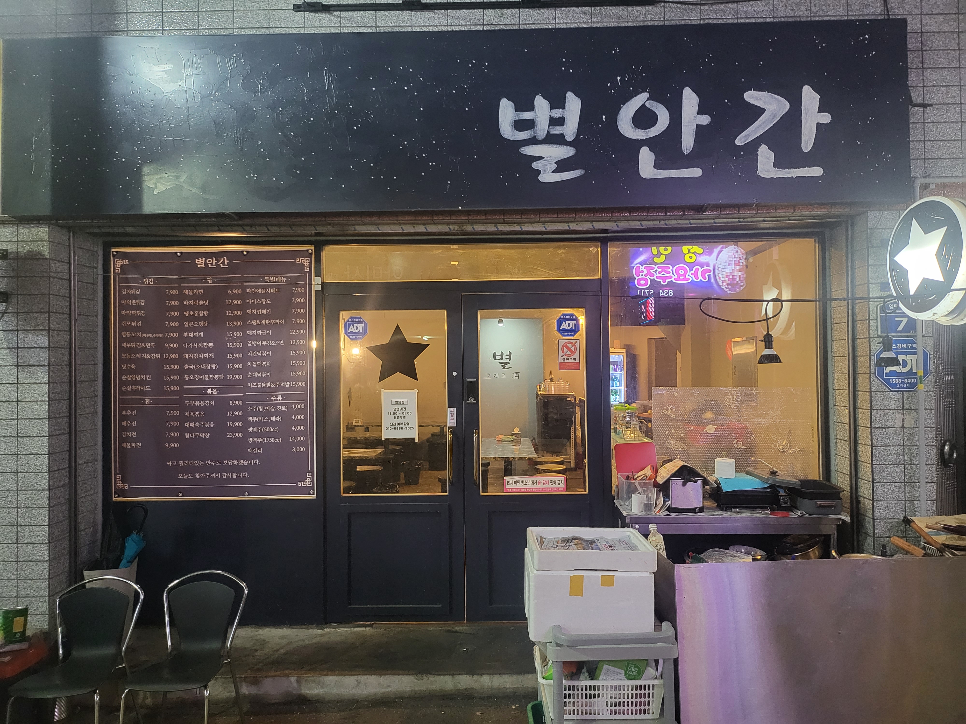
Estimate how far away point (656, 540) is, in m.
2.767
